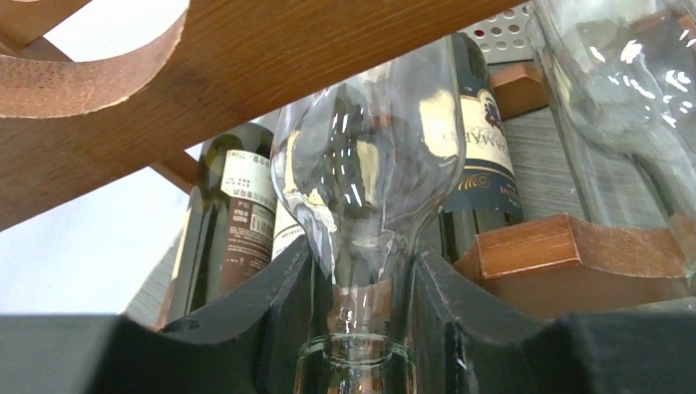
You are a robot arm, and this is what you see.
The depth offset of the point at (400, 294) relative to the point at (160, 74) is 5.2 cm.
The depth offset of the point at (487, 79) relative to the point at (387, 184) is 16.9 cm.
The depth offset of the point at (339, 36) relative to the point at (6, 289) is -40.4 cm.
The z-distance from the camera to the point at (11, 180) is 9.4 cm.
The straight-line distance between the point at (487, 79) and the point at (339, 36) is 25.2 cm.
